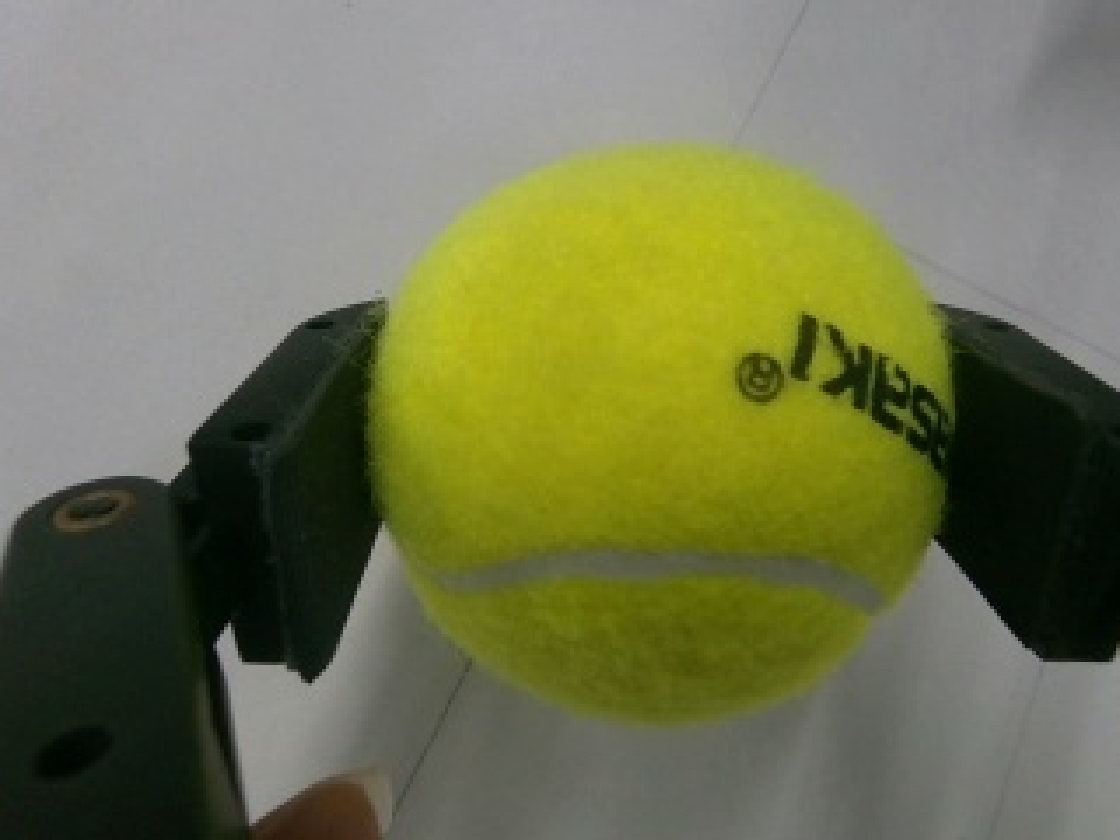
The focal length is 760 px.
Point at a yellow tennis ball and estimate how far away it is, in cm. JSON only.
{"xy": [663, 400], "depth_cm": 7.5}
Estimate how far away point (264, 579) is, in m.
0.078
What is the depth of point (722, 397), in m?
0.075
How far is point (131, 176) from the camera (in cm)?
14.0
